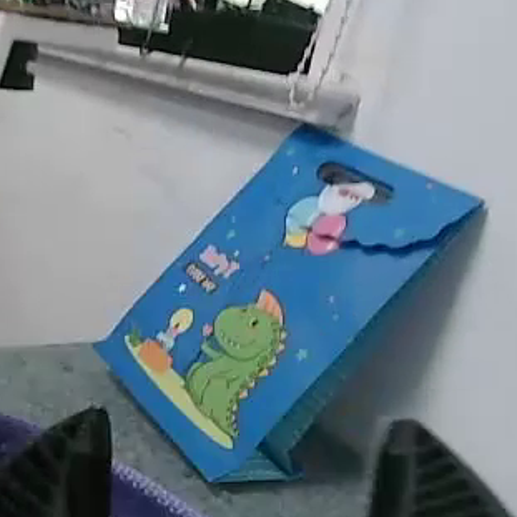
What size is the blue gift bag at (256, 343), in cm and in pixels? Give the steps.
True size ≈ 25.3 cm
Opposite edges: (171, 436), (414, 172)
Apparent size = √((414 - 171)² + (436 - 172)²) = 359 px
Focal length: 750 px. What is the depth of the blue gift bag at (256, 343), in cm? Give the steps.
Distance from the camera = focal length · true size / apparent size = 750 · 25.3 / 359 = 52.9 cm
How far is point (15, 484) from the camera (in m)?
0.104
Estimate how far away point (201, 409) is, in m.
0.523
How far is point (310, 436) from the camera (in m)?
0.582
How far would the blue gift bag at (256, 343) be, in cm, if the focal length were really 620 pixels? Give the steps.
Distance from the camera = focal length · true size / apparent size = 620 · 25.3 / 359 = 43.7 cm
